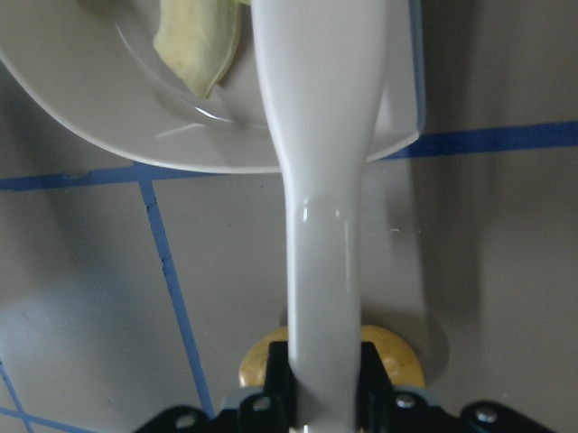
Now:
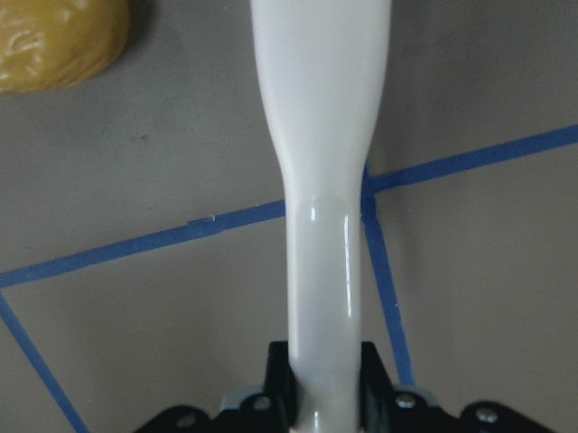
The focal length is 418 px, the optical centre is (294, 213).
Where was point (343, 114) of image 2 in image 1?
moved
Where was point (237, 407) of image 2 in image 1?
on the gripper
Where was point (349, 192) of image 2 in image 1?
moved
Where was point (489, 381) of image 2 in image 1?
out of view
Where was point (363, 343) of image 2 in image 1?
on the gripper
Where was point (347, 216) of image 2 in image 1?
moved
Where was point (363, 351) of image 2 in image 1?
on the gripper
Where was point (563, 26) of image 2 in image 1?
out of view
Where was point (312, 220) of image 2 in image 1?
moved
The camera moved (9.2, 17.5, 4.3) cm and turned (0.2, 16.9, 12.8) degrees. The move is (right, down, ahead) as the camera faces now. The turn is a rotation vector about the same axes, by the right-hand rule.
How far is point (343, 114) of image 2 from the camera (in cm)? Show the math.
Match in image 1: it moved, so can't triangulate
Depth ≈ 10.9 cm
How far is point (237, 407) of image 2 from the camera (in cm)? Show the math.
Match in image 1: it moves with the camera, so can't triangulate
Depth ≈ 11.2 cm
